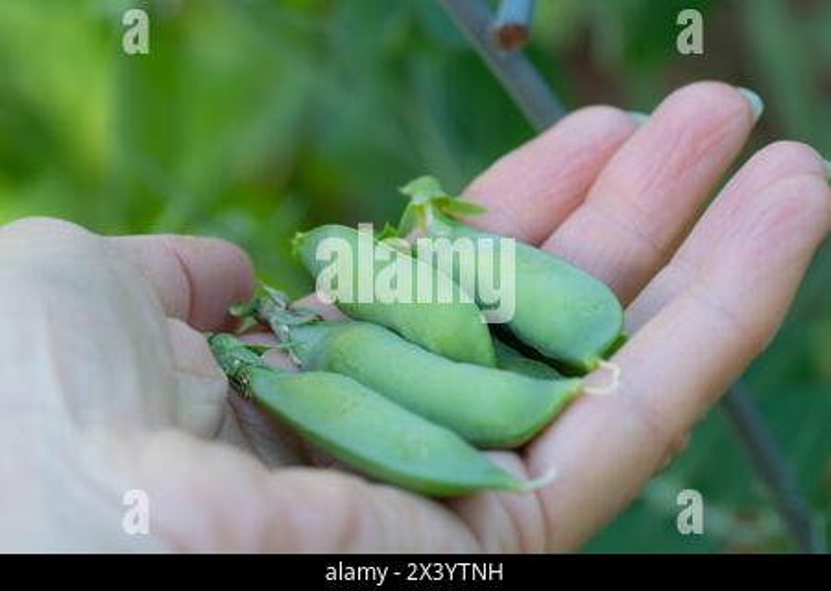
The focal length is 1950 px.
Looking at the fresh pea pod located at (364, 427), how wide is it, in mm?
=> I'd put it at 12 millimeters.
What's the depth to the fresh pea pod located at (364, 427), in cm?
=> Around 32.4 centimeters.
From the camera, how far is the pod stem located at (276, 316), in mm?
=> Estimated at 373 millimeters.
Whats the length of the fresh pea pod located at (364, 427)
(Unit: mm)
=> Around 58 millimeters long.
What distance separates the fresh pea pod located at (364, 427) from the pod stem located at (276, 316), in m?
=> They're about 0.055 meters apart.
